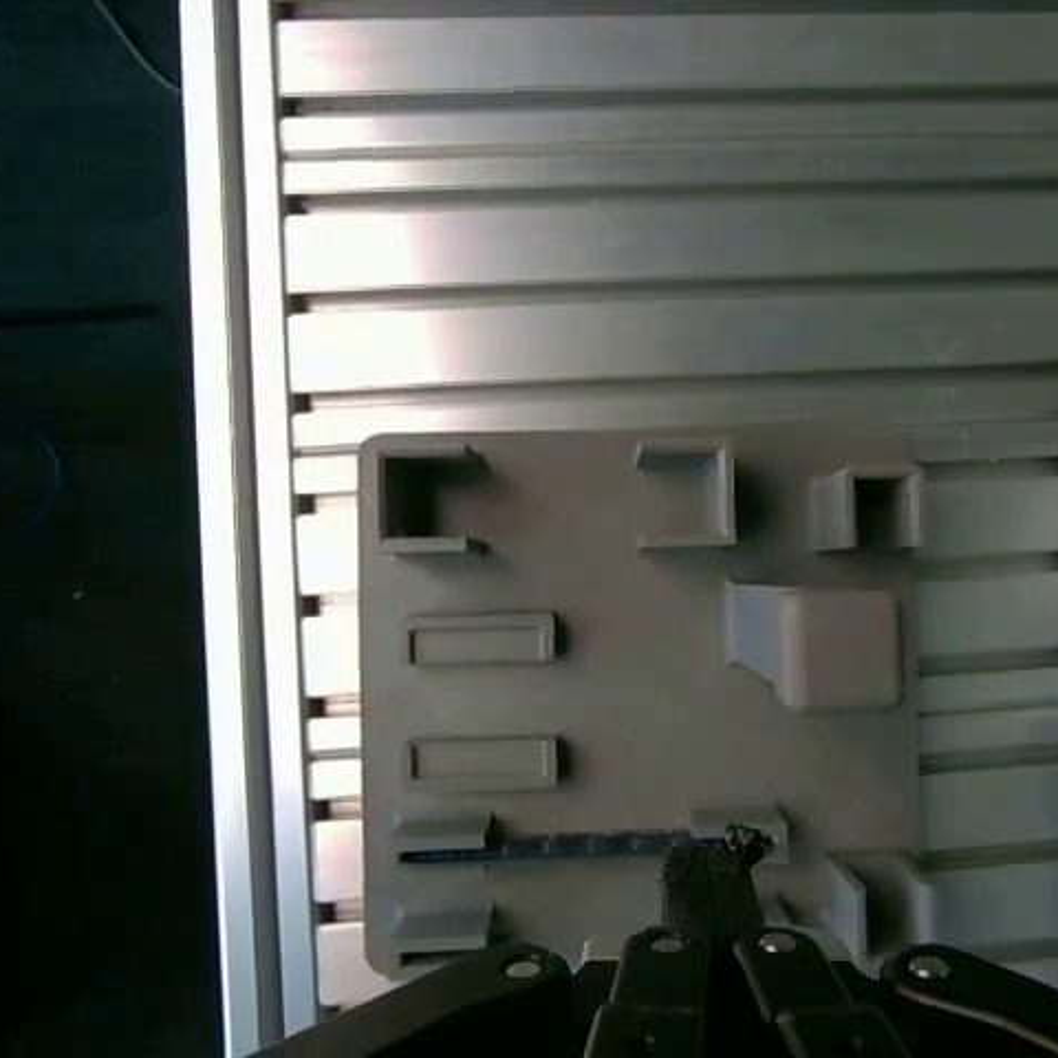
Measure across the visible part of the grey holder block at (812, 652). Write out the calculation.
Real size ≈ 2.9 cm
Edge pixels: (810, 713), (816, 590)
Size in the image = √((816 − 810)² + (713 − 590)²) = 123 px
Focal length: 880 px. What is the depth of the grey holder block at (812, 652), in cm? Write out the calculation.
Distance from the camera = focal length × real size ÷ size in the image = 880 × 2.9 ÷ 123 = 20.7 cm
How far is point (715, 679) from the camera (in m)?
0.343
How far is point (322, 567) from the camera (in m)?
0.341
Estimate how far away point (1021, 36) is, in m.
0.367
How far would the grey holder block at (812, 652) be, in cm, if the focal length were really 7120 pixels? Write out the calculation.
Distance from the camera = focal length × real size ÷ size in the image = 7120 × 2.9 ÷ 123 = 167.9 cm
